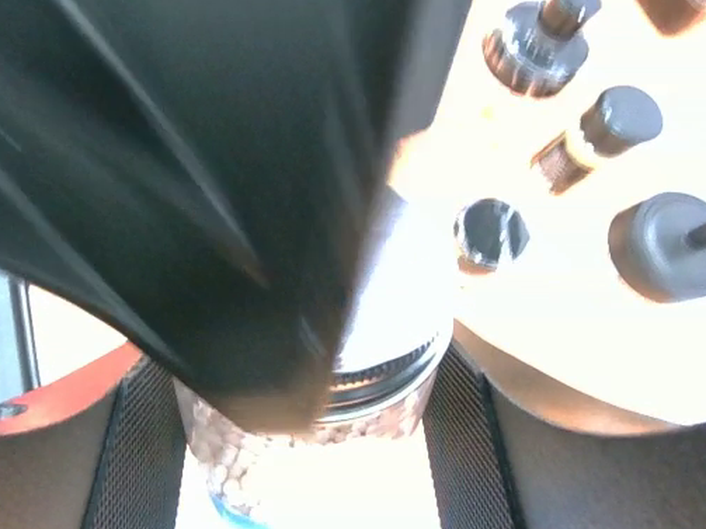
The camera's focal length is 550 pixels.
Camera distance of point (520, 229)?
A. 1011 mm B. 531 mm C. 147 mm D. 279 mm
D
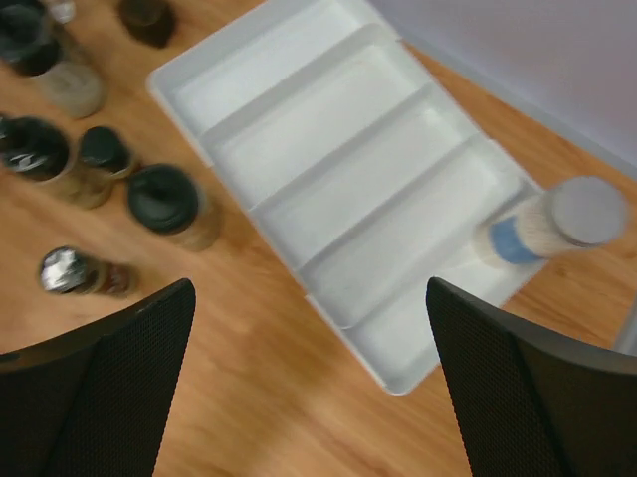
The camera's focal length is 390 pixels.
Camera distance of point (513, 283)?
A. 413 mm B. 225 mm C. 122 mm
A
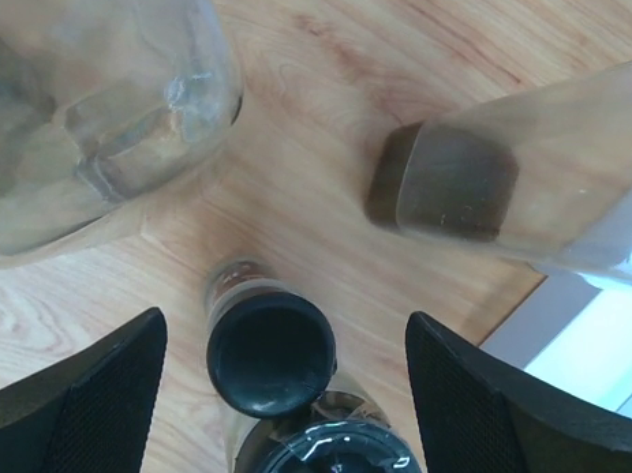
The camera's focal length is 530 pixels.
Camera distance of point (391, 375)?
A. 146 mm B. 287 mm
B
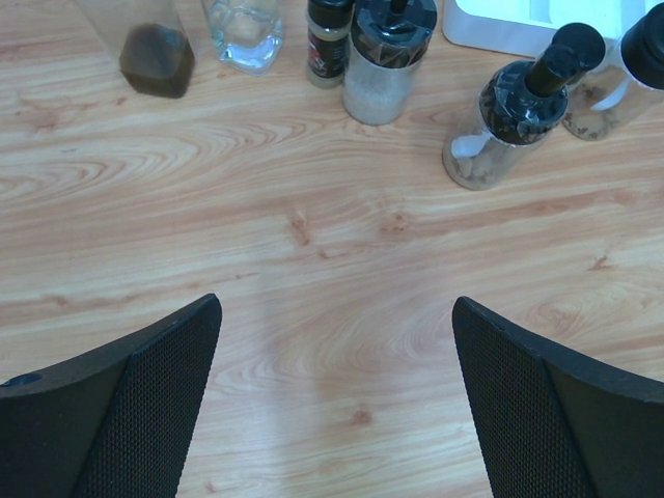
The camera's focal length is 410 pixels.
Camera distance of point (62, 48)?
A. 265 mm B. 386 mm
B
